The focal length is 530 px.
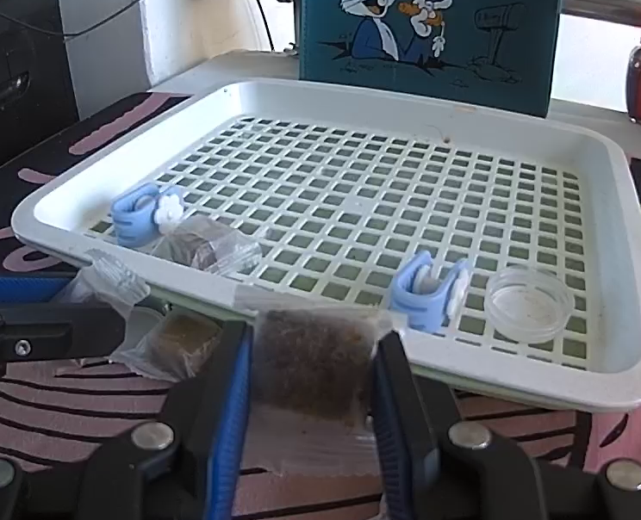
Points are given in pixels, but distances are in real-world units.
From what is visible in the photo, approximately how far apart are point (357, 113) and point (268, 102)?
7.6cm

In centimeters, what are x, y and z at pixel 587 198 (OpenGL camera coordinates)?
(17.3, 3.6, -31.1)

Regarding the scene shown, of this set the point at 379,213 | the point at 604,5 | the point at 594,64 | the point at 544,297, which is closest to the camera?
the point at 544,297

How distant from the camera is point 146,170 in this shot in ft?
1.09

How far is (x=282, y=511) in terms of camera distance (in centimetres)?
16.6

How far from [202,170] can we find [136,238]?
9.5 cm

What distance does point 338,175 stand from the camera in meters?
0.34

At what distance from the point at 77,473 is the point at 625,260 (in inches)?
9.36

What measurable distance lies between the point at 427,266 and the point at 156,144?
21.1cm

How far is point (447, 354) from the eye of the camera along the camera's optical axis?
17.5 cm

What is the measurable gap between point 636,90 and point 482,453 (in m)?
0.51

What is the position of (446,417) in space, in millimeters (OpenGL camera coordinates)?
(22, -28, -89)

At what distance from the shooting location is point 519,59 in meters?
0.44

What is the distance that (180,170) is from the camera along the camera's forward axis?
1.125 feet

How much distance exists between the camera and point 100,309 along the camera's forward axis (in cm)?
16.6

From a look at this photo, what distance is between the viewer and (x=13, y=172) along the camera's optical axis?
36.2cm

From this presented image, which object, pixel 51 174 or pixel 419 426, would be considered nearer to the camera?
pixel 419 426

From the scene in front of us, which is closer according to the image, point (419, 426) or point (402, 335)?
point (419, 426)

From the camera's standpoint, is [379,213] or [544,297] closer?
[544,297]

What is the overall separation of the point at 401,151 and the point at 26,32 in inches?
16.09

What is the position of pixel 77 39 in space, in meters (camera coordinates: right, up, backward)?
(-0.293, 0.258, -0.547)

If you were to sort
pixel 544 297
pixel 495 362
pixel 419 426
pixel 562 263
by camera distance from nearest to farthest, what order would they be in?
pixel 419 426, pixel 495 362, pixel 544 297, pixel 562 263

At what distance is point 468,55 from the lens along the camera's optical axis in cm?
46.0
